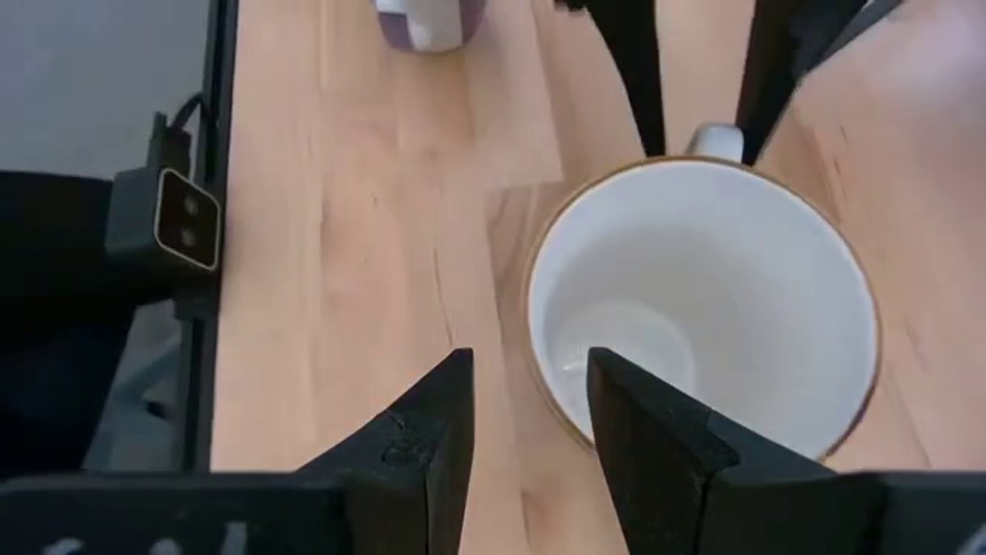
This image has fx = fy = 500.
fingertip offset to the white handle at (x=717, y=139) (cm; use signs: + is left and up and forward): [-6.9, 4.1, 8.3]
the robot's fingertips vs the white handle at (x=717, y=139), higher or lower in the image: lower
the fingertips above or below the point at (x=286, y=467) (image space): above
